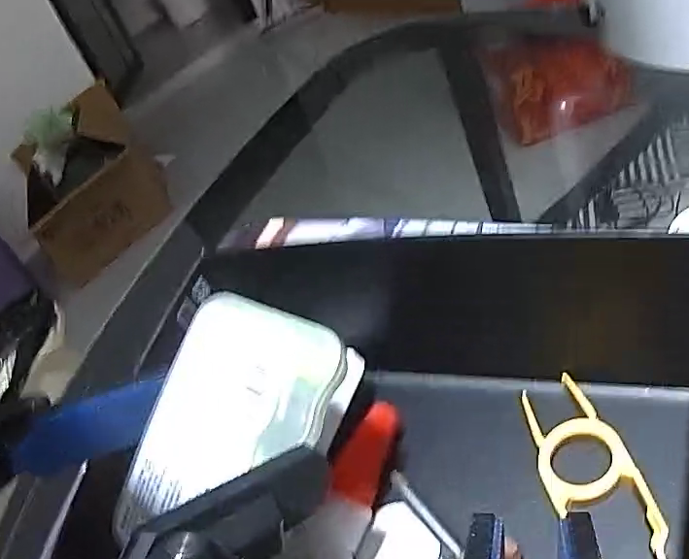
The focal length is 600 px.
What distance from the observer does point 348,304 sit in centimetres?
19.6

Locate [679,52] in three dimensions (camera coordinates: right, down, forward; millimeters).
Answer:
(191, -150, 307)

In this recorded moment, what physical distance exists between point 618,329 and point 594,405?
34 millimetres

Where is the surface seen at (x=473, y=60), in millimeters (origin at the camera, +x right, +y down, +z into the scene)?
(85, -164, 414)

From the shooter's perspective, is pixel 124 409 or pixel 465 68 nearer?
pixel 124 409

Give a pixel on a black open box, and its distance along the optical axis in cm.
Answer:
(460,307), 17.6 cm

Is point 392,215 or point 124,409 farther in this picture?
point 392,215

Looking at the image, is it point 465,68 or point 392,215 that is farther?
point 465,68

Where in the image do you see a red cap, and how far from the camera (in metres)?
(353, 491), 0.181 metres

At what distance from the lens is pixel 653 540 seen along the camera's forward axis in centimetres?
13.8

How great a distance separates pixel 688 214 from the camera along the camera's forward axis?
0.649ft

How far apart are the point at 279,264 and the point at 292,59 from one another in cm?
188.4

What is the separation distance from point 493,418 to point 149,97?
8.229ft

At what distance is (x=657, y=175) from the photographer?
0.829 ft

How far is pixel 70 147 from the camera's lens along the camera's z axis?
4.442 ft

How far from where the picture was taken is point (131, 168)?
1.366 m

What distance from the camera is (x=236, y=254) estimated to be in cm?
19.9

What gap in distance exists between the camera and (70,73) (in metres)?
1.487

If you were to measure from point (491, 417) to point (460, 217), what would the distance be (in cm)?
12.4
